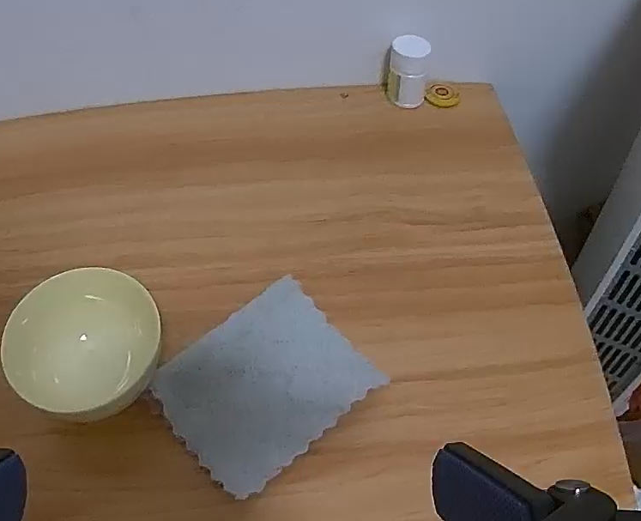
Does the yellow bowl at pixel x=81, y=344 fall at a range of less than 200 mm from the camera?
No

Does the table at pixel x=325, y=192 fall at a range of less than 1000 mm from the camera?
Yes

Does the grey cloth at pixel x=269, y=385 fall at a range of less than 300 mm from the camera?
No

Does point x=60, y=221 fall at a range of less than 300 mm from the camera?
No

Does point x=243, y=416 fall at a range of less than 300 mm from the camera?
No

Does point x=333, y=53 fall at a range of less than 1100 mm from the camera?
Yes

